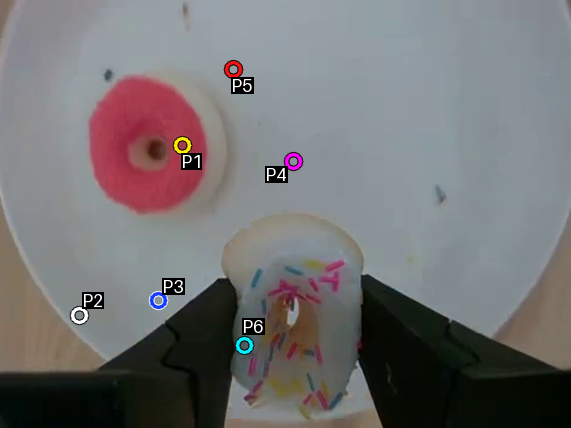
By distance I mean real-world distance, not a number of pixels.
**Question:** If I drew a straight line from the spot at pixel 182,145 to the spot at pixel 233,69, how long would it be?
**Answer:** 1.4 inches.

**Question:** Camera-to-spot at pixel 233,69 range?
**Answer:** 5.3 inches.

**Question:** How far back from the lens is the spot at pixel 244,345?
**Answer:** 3.6 inches.

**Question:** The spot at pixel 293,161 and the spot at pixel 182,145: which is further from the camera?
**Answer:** The spot at pixel 293,161.

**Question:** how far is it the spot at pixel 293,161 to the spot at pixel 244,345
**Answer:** 2.9 inches.

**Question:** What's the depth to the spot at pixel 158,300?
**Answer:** 5.8 inches.

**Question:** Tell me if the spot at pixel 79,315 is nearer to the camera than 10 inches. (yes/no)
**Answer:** Yes.

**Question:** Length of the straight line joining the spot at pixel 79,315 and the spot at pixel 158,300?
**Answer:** 1.2 inches.

